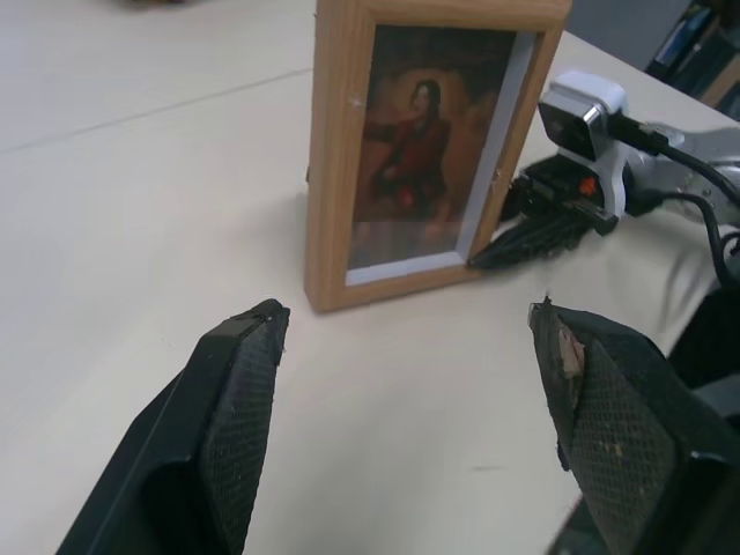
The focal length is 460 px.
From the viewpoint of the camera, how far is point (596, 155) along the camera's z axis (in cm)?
27.3

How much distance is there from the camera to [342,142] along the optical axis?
7.56 inches

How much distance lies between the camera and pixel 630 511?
65 mm

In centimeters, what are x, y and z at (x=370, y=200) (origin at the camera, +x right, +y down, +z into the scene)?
(0.0, -3.9, 22.8)

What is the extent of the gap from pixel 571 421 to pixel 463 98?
172mm

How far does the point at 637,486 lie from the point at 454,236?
222 millimetres

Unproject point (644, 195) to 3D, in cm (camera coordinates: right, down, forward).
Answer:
(18.4, -5.6, 30.4)

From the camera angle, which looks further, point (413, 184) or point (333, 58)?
point (413, 184)

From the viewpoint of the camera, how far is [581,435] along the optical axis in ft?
0.26

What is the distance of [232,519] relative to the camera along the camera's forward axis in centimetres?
6.9

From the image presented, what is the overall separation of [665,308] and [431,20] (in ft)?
0.85

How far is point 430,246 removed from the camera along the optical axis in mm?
274

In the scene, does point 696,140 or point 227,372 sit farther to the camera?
point 696,140

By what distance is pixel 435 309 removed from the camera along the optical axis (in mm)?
277

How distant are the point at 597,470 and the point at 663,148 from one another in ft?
0.79

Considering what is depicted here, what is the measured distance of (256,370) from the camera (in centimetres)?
8.3

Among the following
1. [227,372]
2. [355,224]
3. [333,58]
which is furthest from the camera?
[355,224]

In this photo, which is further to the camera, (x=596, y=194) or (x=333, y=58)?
(x=596, y=194)

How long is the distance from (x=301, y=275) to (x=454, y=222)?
96mm

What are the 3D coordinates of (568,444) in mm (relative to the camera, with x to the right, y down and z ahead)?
(37, 31, 84)

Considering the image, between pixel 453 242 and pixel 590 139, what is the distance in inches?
3.82

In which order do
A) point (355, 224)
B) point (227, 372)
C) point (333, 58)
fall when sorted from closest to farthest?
point (227, 372) < point (333, 58) < point (355, 224)

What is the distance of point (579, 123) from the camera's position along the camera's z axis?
0.26 m
